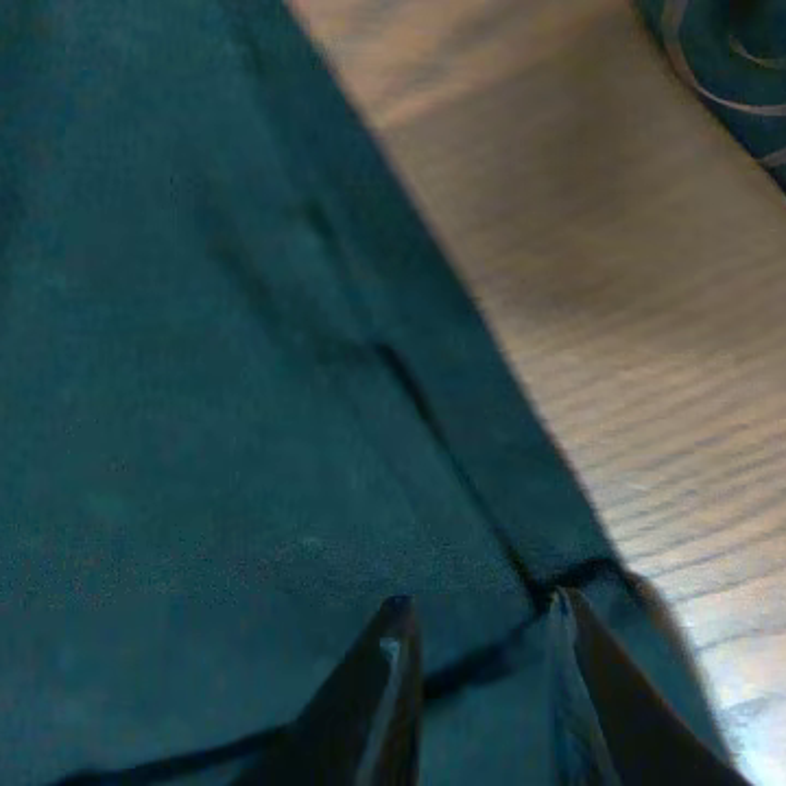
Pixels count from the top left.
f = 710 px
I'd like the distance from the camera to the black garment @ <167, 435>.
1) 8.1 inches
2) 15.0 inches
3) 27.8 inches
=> 1
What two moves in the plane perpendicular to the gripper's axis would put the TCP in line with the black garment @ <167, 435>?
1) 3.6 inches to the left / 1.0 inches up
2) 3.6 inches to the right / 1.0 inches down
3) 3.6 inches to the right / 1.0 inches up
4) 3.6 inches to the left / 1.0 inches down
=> 4
